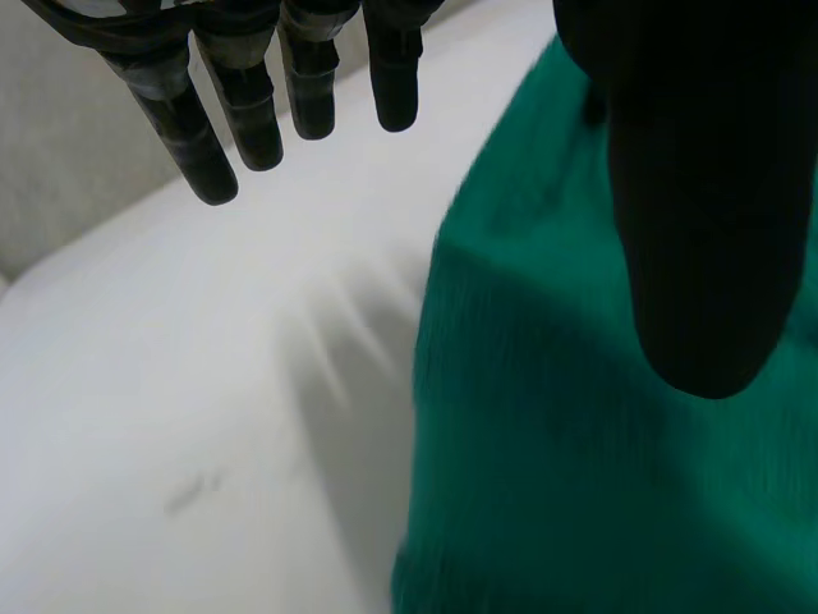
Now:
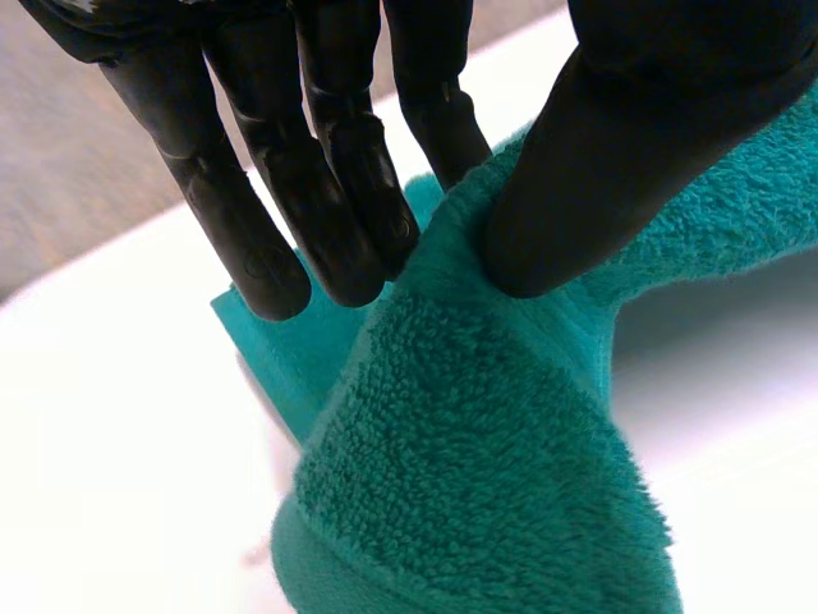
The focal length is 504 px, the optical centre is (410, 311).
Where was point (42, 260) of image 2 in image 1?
[50, 238]
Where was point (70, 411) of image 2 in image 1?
[50, 373]
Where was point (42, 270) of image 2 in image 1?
[51, 248]
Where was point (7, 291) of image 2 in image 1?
[19, 269]
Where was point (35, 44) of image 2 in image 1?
[23, 20]
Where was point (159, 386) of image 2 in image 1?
[128, 346]
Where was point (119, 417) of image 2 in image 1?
[89, 376]
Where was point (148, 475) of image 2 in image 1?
[103, 427]
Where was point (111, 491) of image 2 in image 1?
[68, 444]
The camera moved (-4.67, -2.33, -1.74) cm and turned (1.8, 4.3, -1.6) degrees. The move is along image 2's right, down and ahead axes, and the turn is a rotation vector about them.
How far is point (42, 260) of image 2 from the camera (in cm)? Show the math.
Match in image 1: (50, 238)
Lens distortion: small
Without the rotation = (50, 238) rotated by (-1.8, -4.3, 1.6) degrees = (-6, 239)
Parallax in x = -6 − 42 = -48 px
Pixels from centre = -6 − 410 = -416 px
Depth = (focal length × move right − pixels from centre × move ahead) ÷ parallax = (504 × (-4.67) − (-416) × (-1.74)) ÷ (-48) = (-2353.68 − 723.84) ÷ (-48) = -3077.52 ÷ (-48) = 64.1 cm
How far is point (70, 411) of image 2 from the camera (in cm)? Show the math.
Match in image 1: (50, 373)
Lens distortion: small
Without the rotation = (50, 373) rotated by (-1.8, -4.3, 1.6) degrees = (-14, 382)
Parallax in x = -14 − 70 = -84 px
Pixels from centre = -14 − 410 = -424 px
Depth = (focal length × move right − pixels from centre × move ahead) ÷ parallax = (504 × (-4.67) − (-424) × (-1.74)) ÷ (-84) = (-2353.68 − 737.76) ÷ (-84) = -3091.44 ÷ (-84) = 36.8 cm
